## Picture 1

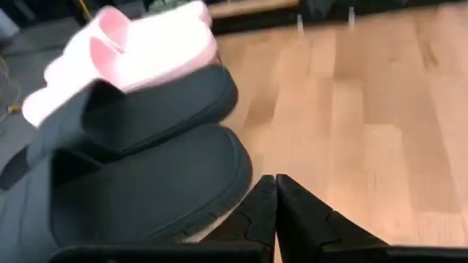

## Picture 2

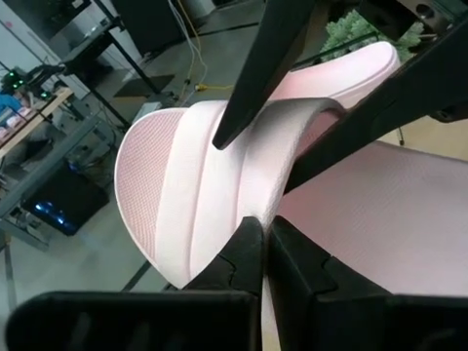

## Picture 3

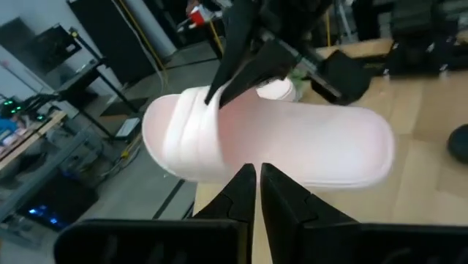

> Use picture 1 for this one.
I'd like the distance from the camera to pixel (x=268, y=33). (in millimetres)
662 mm
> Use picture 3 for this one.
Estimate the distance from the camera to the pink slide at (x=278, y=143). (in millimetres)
216 mm
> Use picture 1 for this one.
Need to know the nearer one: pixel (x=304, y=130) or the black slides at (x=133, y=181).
the black slides at (x=133, y=181)
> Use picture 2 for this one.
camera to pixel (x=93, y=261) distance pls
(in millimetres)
2248 mm
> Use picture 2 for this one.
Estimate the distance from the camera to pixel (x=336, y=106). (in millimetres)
123 mm
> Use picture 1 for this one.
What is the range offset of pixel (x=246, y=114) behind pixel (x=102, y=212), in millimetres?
293 mm
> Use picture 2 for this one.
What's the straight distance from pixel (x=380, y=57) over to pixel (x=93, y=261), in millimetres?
2363 mm
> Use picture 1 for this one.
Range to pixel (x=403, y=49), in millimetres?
484 mm
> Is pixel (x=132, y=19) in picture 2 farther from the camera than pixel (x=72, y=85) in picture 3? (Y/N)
Y
